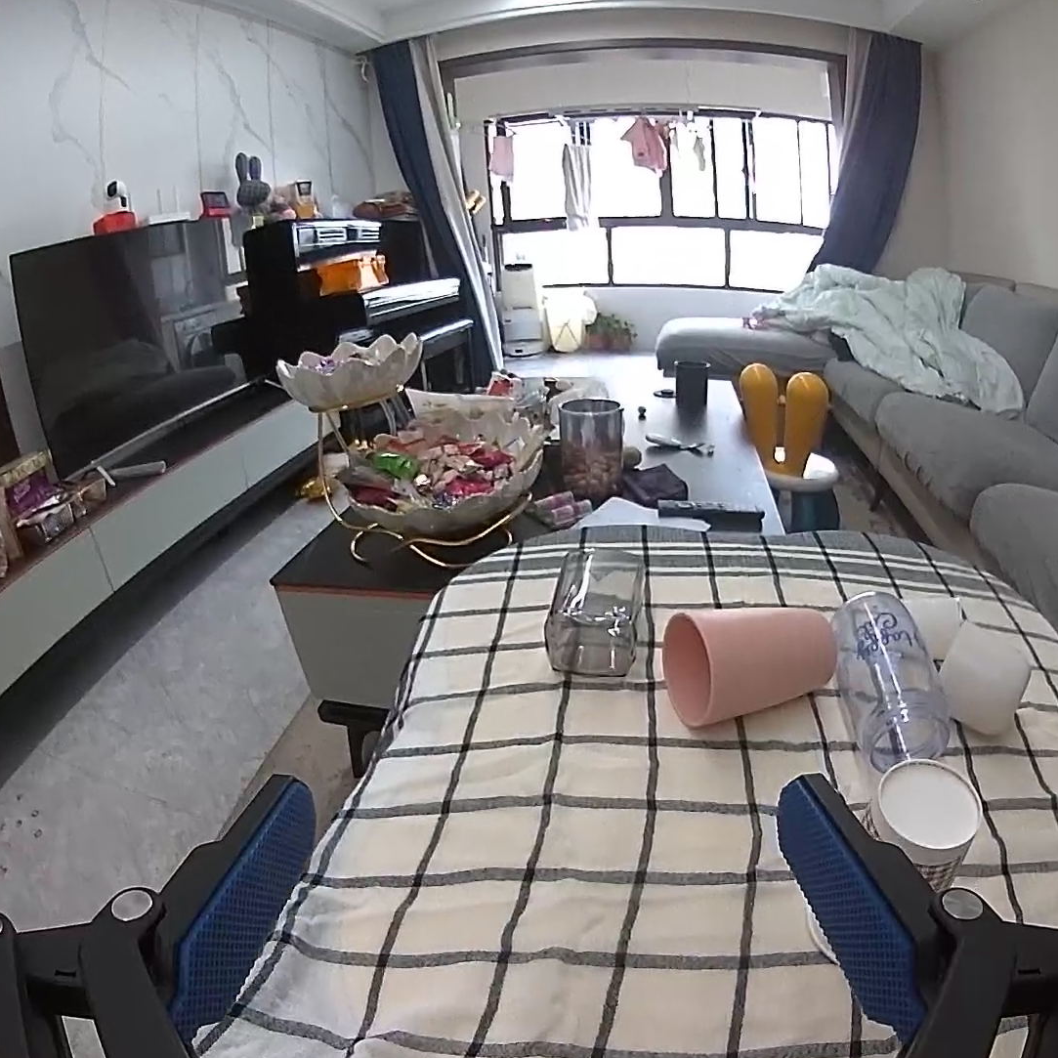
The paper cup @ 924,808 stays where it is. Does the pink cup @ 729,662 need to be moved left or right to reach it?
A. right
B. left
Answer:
A.
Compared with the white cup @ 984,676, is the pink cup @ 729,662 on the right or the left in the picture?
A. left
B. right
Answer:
A.
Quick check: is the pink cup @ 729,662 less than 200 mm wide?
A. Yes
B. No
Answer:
A.
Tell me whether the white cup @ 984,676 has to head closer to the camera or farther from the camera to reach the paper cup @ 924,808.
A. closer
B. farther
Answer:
A.
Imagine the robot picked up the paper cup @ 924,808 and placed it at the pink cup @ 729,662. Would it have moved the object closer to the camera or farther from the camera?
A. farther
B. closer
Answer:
A.
